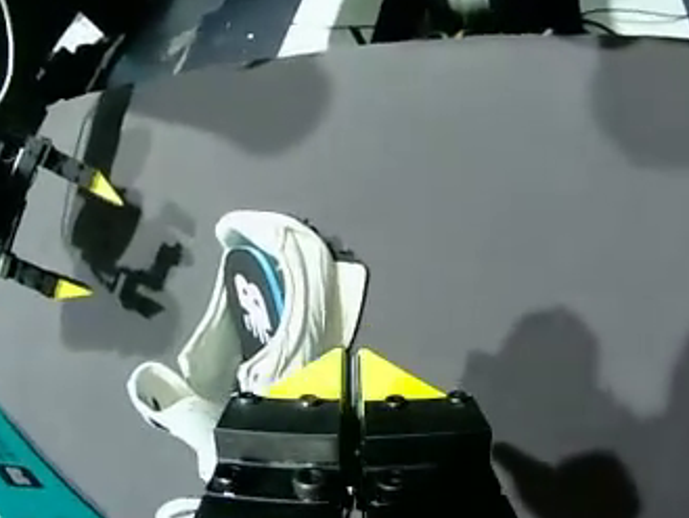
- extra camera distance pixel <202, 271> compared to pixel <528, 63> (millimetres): 82
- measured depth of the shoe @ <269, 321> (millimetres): 307
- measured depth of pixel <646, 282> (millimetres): 278
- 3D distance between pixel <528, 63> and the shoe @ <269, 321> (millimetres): 335
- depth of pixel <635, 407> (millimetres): 255
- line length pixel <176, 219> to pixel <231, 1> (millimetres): 2055
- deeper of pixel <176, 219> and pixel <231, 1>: pixel <231, 1>
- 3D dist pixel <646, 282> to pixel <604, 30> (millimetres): 537
